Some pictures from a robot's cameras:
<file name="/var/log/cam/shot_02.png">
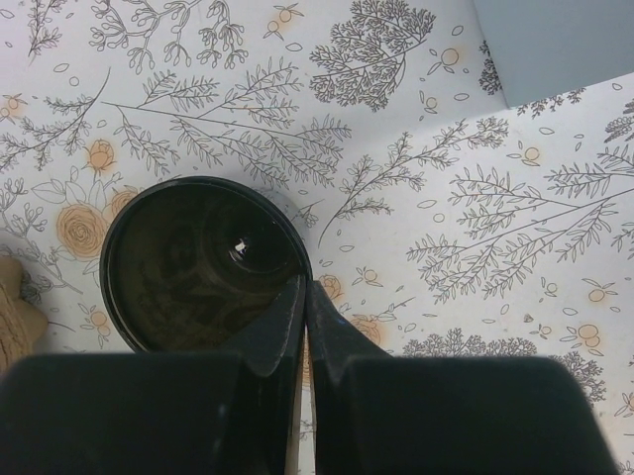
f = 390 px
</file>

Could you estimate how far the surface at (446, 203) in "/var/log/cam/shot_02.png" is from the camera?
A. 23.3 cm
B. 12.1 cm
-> A
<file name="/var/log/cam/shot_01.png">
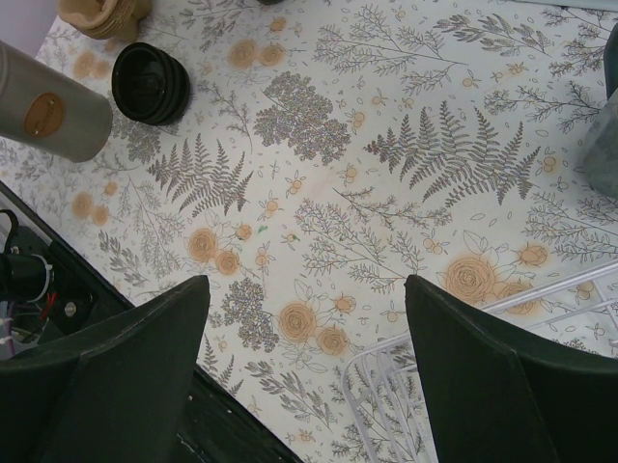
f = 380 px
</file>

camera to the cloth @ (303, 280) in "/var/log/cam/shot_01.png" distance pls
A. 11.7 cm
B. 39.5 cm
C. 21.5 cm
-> B
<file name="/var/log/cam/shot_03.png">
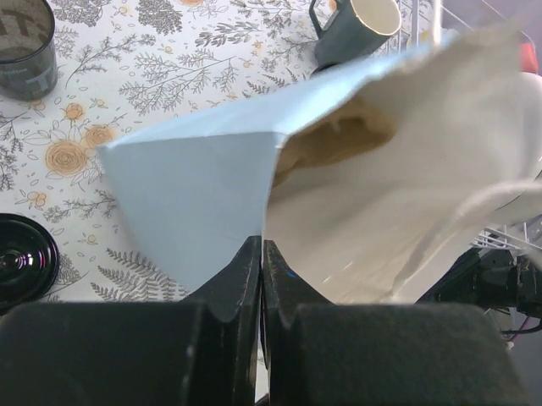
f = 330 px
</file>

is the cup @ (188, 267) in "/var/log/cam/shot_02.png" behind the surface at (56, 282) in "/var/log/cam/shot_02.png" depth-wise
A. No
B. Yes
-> A
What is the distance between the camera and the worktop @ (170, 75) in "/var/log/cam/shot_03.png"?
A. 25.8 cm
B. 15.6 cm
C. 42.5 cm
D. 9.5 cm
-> C
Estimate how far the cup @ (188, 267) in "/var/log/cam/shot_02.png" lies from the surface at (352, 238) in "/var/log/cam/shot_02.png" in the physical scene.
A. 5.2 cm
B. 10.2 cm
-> B
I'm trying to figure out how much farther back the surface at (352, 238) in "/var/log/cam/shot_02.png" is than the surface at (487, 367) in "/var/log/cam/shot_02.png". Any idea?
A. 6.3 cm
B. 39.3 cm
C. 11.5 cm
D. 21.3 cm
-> D
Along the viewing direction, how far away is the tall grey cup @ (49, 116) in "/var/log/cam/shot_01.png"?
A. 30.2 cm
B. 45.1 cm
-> B
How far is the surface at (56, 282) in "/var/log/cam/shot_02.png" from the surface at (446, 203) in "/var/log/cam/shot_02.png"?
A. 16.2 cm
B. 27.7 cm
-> B
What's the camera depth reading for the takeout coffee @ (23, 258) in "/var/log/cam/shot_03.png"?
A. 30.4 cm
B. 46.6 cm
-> A
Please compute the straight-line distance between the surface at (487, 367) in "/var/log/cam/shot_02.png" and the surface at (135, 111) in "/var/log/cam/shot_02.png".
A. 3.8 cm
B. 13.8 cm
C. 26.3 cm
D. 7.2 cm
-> C
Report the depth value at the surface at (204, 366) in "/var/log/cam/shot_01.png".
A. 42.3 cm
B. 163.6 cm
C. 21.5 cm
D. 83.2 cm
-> A
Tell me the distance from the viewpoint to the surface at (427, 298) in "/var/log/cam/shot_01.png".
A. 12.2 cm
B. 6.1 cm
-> A
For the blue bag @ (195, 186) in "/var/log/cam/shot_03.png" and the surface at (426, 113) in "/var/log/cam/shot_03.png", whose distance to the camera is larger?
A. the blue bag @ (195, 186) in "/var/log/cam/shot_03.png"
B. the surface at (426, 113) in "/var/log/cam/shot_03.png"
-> B
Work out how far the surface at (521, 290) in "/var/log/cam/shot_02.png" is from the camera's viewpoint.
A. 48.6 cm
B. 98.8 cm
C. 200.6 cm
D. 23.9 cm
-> D
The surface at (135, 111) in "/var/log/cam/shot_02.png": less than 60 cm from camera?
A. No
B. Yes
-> B
